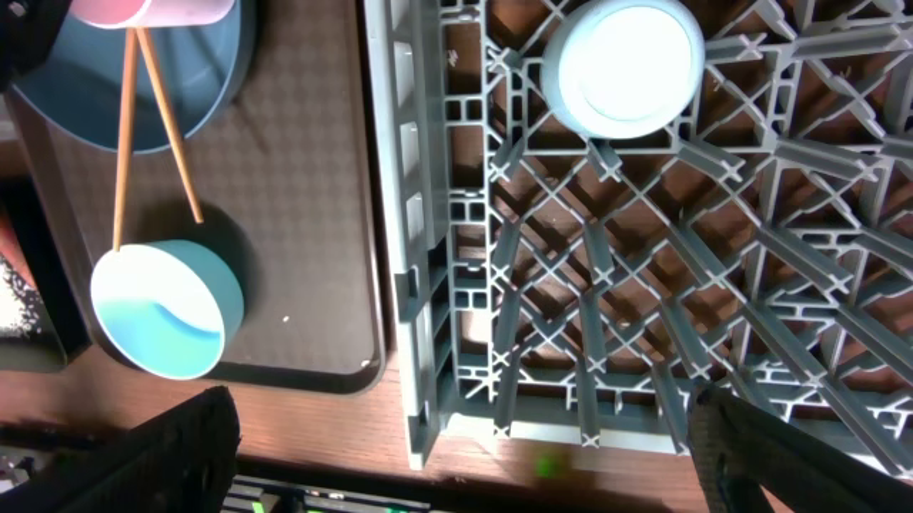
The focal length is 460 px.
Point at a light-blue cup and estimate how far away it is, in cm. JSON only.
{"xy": [166, 289], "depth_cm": 40.7}
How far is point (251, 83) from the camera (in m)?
0.332
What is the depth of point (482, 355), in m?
0.368
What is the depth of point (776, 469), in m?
0.070
